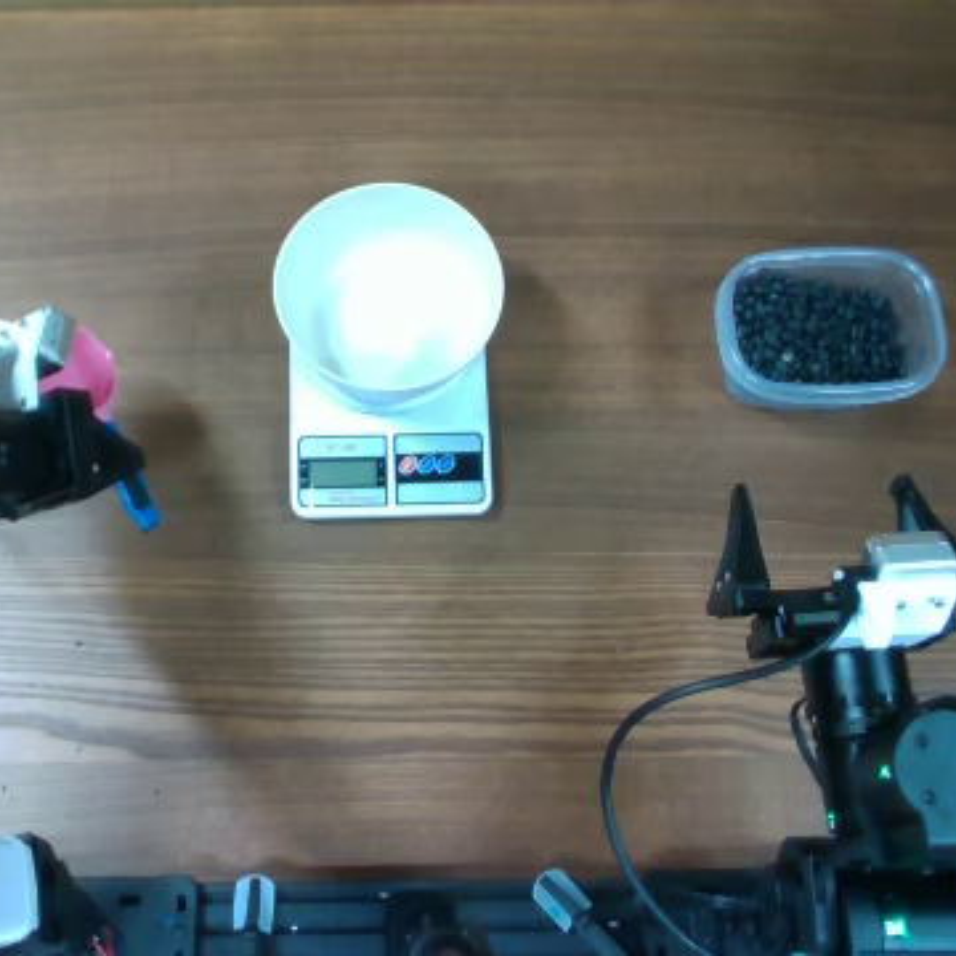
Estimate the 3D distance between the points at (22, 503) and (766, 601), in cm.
46.1
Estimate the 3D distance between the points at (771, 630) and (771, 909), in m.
0.168
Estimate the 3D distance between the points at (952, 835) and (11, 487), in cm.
55.4
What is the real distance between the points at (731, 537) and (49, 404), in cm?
43.2
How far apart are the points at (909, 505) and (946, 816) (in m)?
0.215
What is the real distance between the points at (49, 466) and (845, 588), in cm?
48.2
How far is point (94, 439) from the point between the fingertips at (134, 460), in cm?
4.2
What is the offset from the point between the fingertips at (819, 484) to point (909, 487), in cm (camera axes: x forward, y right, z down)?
-1.4, 4.9, 0.2
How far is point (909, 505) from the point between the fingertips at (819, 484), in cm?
5.2
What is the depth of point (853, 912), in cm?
62.9
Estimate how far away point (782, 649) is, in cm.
71.8
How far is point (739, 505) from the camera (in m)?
0.727
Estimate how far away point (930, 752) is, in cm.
58.7
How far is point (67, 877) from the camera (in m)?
0.723
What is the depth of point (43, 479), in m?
0.768
